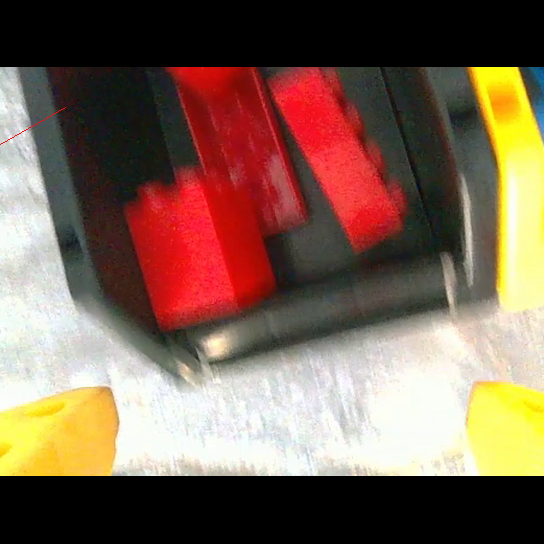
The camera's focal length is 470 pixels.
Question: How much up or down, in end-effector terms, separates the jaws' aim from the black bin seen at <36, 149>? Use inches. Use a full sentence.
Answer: In gripper coordinates, the vertical delta from the gripper's pointing axis to the black bin seen at <36, 149> is 1.4 in up.

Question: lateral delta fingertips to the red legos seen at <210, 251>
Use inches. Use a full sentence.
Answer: I need to move sideways to line up with the red legos seen at <210, 251>, and the move is 1.0 in left.

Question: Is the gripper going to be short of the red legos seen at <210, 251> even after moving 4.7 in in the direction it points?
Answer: no

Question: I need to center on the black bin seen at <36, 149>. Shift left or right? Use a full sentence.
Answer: With the gripper as reference, the black bin seen at <36, 149> sits to the left.

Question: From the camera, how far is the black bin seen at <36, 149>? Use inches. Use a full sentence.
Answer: Looking through the camera, the black bin seen at <36, 149> is about 5.4 in away.

